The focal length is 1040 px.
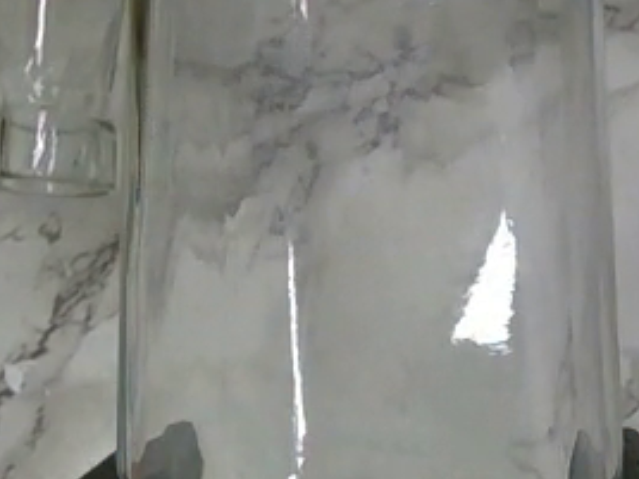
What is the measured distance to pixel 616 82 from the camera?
0.292m

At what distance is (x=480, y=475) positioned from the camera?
123mm

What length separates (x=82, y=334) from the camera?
0.991 feet

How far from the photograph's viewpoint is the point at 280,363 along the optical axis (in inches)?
4.90

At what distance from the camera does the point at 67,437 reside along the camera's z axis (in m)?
0.299

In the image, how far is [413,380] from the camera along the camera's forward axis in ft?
0.408

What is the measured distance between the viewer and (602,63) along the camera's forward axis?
0.280 m

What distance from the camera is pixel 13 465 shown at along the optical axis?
30.0cm

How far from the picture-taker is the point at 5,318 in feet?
1.001

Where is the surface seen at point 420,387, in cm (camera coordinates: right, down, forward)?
(1.2, 1.8, 12.4)
